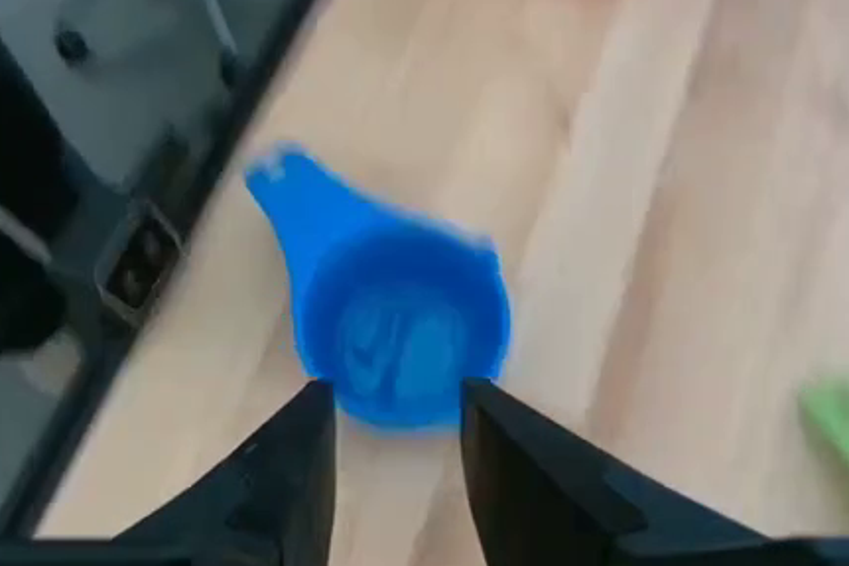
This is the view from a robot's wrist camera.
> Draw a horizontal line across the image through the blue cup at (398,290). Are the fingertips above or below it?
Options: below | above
below
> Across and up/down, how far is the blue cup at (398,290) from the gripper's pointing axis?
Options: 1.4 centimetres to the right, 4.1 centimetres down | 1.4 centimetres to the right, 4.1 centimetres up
1.4 centimetres to the right, 4.1 centimetres down
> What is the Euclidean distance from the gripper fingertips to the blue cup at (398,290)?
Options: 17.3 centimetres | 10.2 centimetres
17.3 centimetres
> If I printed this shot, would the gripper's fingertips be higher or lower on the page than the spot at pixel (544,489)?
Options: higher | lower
higher
